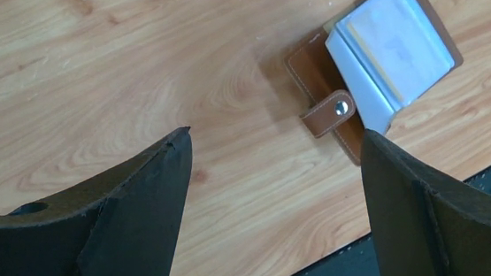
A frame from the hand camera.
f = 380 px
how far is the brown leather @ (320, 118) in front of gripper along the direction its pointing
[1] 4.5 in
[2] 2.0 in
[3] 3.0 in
[3]

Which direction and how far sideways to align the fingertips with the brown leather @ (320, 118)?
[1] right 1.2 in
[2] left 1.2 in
[1]

